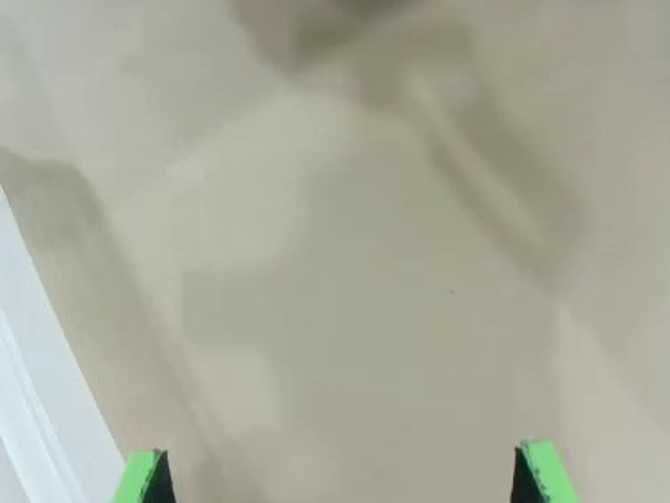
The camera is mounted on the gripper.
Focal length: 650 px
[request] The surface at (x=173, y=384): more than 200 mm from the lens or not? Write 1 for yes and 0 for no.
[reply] 1
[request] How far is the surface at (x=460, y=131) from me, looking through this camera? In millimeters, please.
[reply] about 269 mm
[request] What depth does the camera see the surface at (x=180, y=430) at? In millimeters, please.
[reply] about 258 mm
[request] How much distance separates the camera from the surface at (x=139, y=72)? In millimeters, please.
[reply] about 294 mm
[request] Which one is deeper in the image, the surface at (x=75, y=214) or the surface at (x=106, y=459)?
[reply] the surface at (x=75, y=214)
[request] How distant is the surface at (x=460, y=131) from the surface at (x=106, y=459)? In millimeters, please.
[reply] about 201 mm
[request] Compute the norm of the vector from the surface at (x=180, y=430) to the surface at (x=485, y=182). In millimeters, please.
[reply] about 164 mm
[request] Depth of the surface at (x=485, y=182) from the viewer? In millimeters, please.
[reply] about 263 mm
